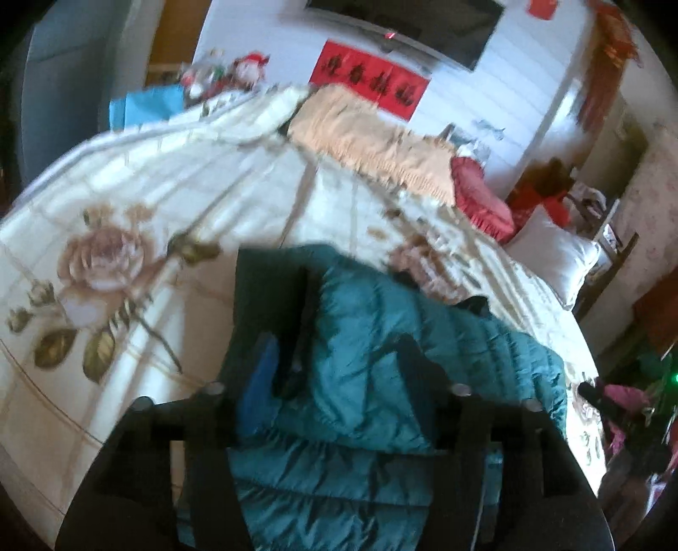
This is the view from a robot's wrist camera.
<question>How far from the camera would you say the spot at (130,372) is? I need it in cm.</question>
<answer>Around 16.4 centimetres</answer>
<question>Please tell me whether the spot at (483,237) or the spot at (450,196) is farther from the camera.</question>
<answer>The spot at (450,196)</answer>
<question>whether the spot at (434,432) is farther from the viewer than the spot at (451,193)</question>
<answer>No</answer>
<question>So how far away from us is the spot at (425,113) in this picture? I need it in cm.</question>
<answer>Around 95.9 centimetres</answer>
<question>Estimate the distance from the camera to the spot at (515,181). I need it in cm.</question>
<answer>Around 105.5 centimetres</answer>
